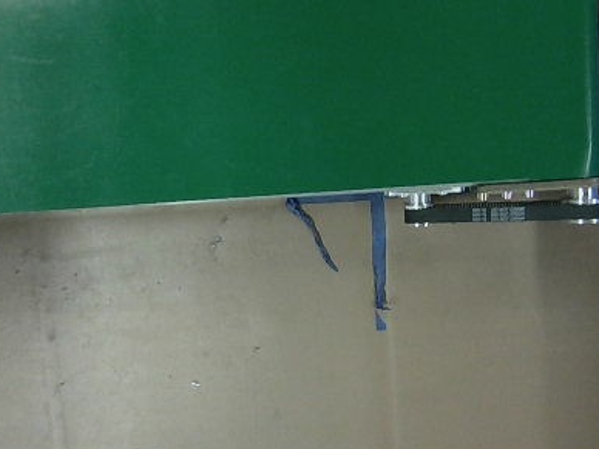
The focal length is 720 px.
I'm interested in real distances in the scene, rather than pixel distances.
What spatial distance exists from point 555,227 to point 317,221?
17.0 centimetres

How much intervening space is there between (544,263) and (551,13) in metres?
0.180

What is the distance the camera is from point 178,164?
44.6 cm

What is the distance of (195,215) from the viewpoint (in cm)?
52.1

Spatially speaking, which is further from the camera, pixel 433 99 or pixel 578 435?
pixel 578 435

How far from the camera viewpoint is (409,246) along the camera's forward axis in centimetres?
51.5

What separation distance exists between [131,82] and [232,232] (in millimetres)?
133

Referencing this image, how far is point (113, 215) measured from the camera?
0.524m

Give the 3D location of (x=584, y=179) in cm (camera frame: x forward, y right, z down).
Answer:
(43.1, 17.4, -2.7)

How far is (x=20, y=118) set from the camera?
0.448m

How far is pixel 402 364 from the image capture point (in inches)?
20.73

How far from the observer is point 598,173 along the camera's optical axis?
433 mm

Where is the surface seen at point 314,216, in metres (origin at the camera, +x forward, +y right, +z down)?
(0.516, 0.011, -0.006)

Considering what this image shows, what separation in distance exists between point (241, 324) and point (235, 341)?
0.045 feet

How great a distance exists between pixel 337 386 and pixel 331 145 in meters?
0.191

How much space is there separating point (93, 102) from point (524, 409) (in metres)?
0.369

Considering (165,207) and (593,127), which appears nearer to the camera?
(593,127)

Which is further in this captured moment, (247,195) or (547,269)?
(547,269)

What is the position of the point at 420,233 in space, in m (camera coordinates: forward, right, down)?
(0.514, 0.087, 0.007)

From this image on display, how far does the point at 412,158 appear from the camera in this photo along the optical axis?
0.438 m

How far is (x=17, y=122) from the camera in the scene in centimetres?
44.8
